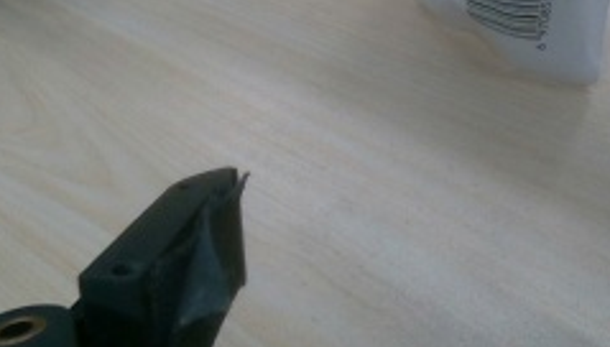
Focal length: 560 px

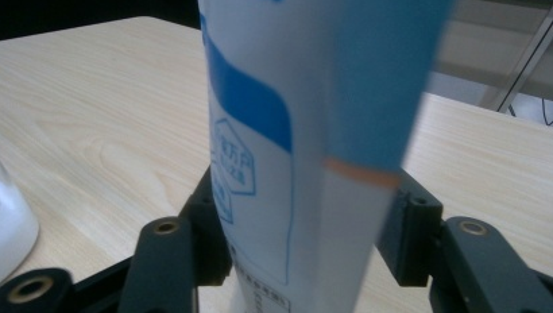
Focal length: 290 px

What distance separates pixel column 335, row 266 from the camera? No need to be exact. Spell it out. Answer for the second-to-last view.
One hundred forty-five millimetres
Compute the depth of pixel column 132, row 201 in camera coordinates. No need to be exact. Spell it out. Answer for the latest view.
Two hundred seventeen millimetres
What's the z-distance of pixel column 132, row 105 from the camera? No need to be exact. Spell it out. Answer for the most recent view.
Three hundred twenty-eight millimetres
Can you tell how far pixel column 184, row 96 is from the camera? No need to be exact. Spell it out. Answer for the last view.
Three hundred fifty-three millimetres
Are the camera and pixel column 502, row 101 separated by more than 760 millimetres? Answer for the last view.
Yes
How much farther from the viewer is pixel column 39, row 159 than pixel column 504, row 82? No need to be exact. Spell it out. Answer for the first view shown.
Thirty-two millimetres
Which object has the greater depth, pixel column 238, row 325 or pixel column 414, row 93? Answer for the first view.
Pixel column 414, row 93
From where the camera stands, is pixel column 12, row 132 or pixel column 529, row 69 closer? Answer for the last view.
Pixel column 12, row 132
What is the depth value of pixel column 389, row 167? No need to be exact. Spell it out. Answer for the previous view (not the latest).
One hundred fifty-nine millimetres
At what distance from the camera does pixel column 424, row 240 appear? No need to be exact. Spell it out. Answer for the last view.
Seventy-three millimetres
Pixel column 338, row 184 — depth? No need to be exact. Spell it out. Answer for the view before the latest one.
One hundred sixty millimetres
